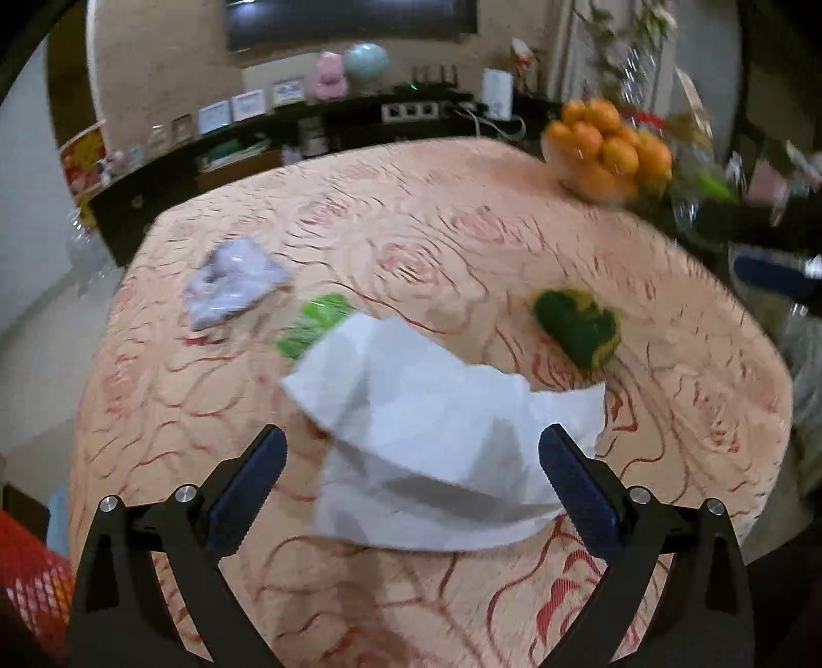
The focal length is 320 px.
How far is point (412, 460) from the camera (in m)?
0.125
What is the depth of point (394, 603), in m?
0.098
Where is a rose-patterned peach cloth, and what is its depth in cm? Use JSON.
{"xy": [446, 235], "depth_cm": 27.4}
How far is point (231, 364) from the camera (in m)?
0.182
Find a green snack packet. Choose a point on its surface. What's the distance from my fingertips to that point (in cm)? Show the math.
Where the fingertips would meet: pixel (410, 424), depth ≈ 13.1 cm
Green snack packet: pixel (321, 314), depth ≈ 17.4 cm
Forward = object depth - fingertip depth = 17.4 - 13.1 = 4.3 cm
Right of the fingertips ≈ -5.0 cm
Down from the fingertips ≈ -5.0 cm
Distance = sqrt(forward^2 + right^2 + down^2) = sqrt(4.3^2 + (-5.0)^2 + (-5.0)^2) = 8.3 cm
